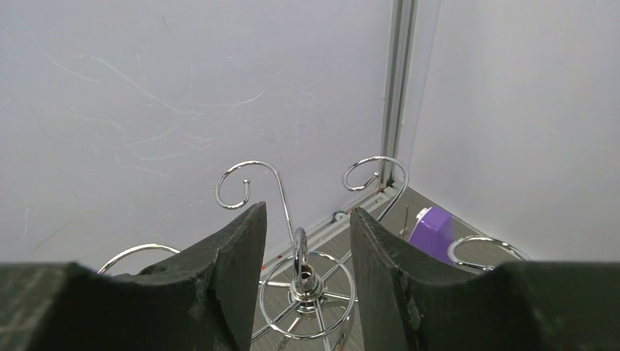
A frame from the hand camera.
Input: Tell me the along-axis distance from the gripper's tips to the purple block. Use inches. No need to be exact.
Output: 4 inches in the pointing direction.
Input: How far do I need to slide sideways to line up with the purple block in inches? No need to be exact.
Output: Maybe 6 inches to the right.
